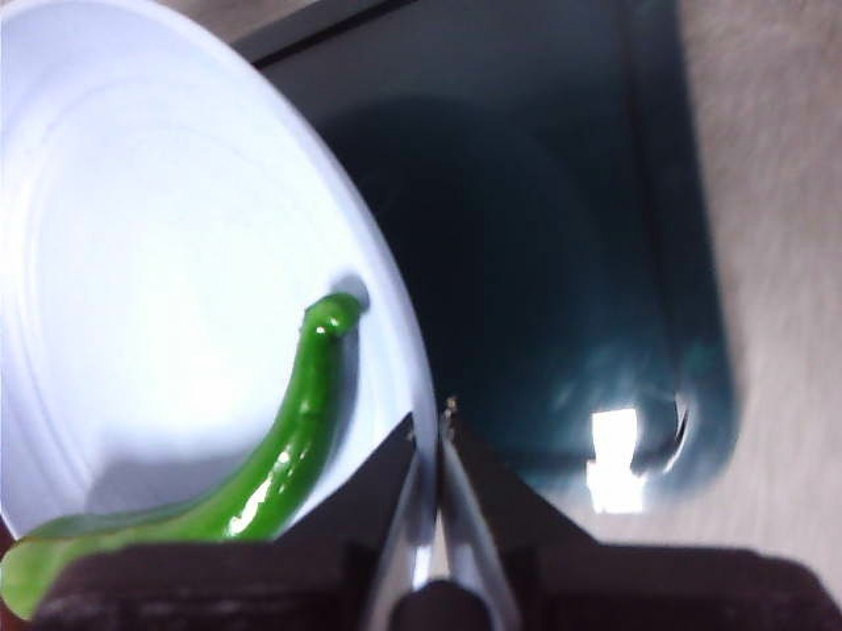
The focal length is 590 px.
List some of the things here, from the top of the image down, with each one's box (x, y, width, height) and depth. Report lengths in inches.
1. dark green tray: [239, 0, 498, 497]; 6.9 in
2. green chili pepper: [0, 293, 362, 326]; 6.2 in

